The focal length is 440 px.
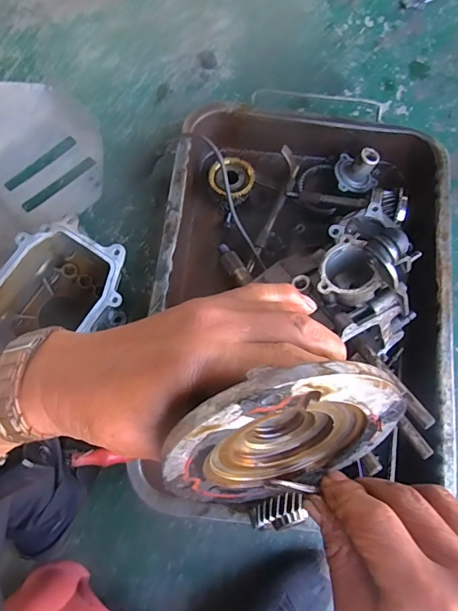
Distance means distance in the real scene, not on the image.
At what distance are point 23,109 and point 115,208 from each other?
0.24m

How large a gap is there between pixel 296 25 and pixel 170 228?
563 millimetres

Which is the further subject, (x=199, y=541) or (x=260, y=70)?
(x=260, y=70)

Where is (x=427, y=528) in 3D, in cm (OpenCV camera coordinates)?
(8.7, 9.7, 19.1)

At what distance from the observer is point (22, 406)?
20.9cm

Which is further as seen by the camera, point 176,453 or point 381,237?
point 381,237

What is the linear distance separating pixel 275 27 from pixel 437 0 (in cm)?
34.3

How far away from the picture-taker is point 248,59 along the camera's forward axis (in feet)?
2.87

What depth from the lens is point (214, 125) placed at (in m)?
0.73

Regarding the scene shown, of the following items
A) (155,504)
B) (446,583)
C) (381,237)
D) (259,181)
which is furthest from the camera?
(259,181)

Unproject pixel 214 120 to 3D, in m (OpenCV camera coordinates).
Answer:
(-0.024, -0.306, 0.718)

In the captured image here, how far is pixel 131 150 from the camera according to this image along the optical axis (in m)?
0.81

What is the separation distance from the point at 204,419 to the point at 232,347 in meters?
0.03

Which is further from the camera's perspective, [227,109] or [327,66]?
[327,66]

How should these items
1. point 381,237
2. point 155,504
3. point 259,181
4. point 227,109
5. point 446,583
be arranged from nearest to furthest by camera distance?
point 446,583
point 381,237
point 155,504
point 227,109
point 259,181

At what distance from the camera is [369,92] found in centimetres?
84.9

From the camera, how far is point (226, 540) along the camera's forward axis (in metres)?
0.66

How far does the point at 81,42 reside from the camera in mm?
869

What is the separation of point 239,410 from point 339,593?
4.34 inches

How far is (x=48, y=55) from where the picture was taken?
85.8 cm

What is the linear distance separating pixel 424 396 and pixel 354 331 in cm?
20.6

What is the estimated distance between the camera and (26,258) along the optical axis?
2.027 ft

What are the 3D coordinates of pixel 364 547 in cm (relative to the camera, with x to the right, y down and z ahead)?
(5.8, 10.3, 18.6)
